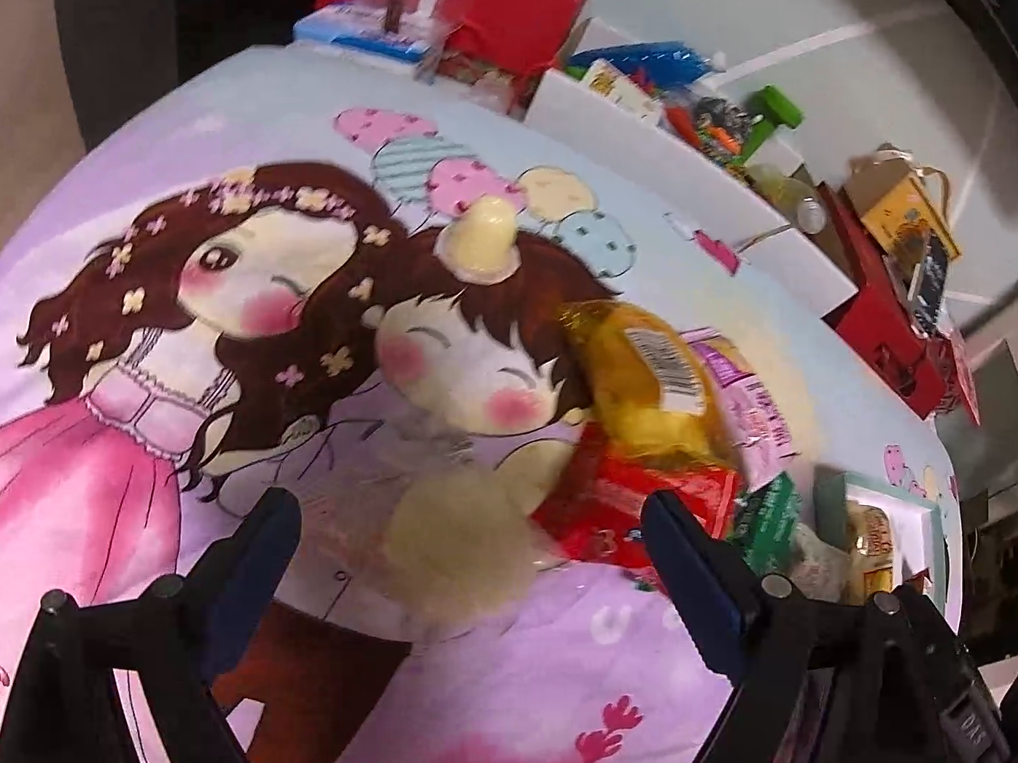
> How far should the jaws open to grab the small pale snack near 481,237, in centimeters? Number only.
4.6
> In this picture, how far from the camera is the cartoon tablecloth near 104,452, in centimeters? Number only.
14.2
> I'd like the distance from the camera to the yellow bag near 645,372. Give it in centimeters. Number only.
17.8
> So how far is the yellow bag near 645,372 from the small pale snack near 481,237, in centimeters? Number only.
10.9
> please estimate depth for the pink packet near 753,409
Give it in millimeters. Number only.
212
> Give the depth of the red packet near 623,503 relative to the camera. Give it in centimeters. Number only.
16.6
